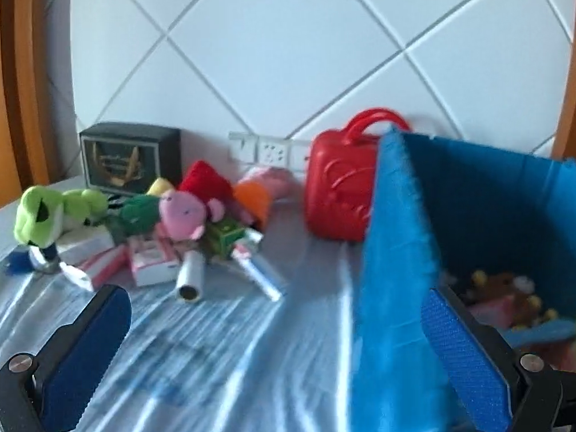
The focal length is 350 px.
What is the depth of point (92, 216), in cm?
62.0
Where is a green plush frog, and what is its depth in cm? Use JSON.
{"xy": [52, 214], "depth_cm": 55.1}
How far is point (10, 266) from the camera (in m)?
0.573
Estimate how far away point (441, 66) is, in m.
0.725
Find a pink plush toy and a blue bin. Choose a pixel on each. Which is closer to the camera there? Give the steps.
Pink plush toy: at (186, 214), depth ≈ 64.9 cm
Blue bin: at (540, 205), depth ≈ 56.1 cm
Comparison: 56.1 < 64.9
Closer: blue bin
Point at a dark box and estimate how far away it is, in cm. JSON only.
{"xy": [128, 154], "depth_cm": 84.8}
